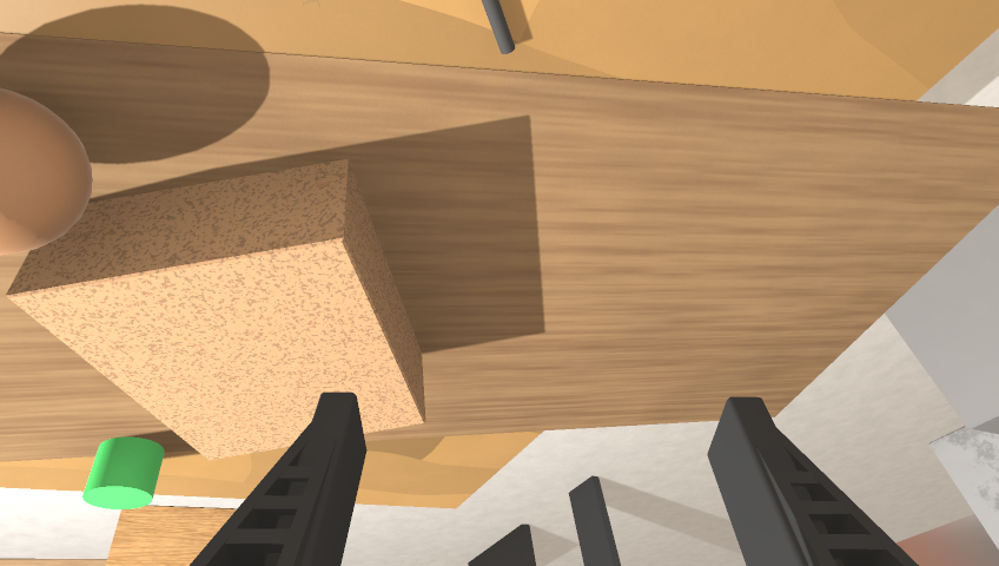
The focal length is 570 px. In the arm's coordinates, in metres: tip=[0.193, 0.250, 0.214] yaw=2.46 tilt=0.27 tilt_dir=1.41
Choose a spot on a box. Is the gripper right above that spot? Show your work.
Box: pixel (233, 307)
Going straight down, the gripper lands at: (477, 108)
Error right in the picture ≈ -0.086 m
Error up in the picture ≈ -0.043 m
Picture right, in the arm's axes = (cos(yaw), sin(yaw)) = (cos(2.46), sin(2.46)) = (-0.777, 0.630)
Picture up, in the arm's axes = (-sin(yaw), cos(yaw)) = (-0.630, -0.777)
Move = error right * picture right + error up * picture up = -0.086 * (-0.777, 0.630) + (-0.043) * (-0.630, -0.777) = (0.094, -0.021) m
Target = tip + move = (0.193, 0.250) + (0.094, -0.021) = (0.287, 0.229) m
Distance to move = sqrt(0.094^2 + (-0.021)^2) = 0.096 m
Lined up (within 0.02 m)? 0.096 >= 0.02, so no
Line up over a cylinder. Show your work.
Cylinder: pixel (124, 473)
Going straight down, the gripper lands at: (477, 108)
Error right in the picture ≈ -0.196 m
Error up in the picture ≈ -0.195 m
Picture right, in the arm's axes = (cos(yaw), sin(yaw)) = (cos(2.46), sin(2.46)) = (-0.777, 0.630)
Picture up, in the arm's axes = (-sin(yaw), cos(yaw)) = (-0.630, -0.777)
Move = error right * picture right + error up * picture up = -0.196 * (-0.777, 0.630) + (-0.195) * (-0.630, -0.777) = (0.275, 0.028) m
Target = tip + move = (0.193, 0.250) + (0.275, 0.028) = (0.468, 0.278) m
Distance to move = sqrt(0.275^2 + 0.028^2) = 0.276 m
Lined up already (within 0.02 m)? 0.276 >= 0.02, so no
